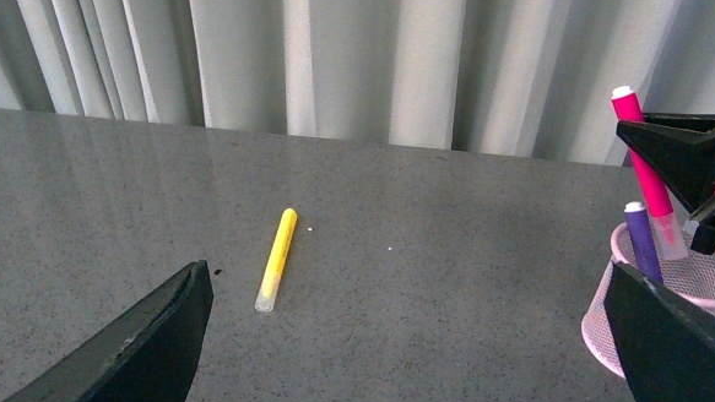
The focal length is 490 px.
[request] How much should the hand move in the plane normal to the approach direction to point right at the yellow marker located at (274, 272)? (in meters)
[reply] left by 0.085 metres / down by 0.226 metres
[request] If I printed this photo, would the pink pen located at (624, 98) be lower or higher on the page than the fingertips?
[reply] higher
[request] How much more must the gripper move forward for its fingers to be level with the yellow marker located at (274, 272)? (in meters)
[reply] 0.264 metres
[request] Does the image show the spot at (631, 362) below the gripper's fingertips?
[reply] yes
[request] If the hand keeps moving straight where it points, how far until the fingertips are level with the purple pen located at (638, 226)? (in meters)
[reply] 0.213 metres
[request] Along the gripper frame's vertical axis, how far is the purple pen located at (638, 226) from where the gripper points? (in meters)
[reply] down by 0.139 metres
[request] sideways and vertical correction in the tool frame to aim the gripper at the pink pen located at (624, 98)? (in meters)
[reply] right by 0.164 metres / down by 0.043 metres
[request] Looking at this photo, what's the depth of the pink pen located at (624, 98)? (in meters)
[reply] 0.316 metres
